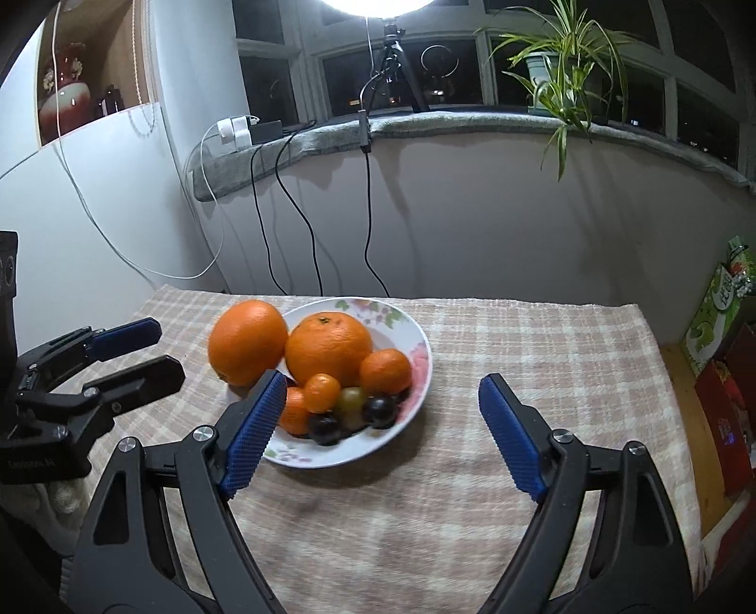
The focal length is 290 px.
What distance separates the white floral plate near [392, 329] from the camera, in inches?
Close to 10.5 in.
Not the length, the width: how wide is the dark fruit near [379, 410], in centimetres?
Probably around 2.4 cm.
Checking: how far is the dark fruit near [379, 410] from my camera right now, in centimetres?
The depth is 18.1 cm.
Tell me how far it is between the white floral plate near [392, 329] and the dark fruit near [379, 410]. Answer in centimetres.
9.7 cm
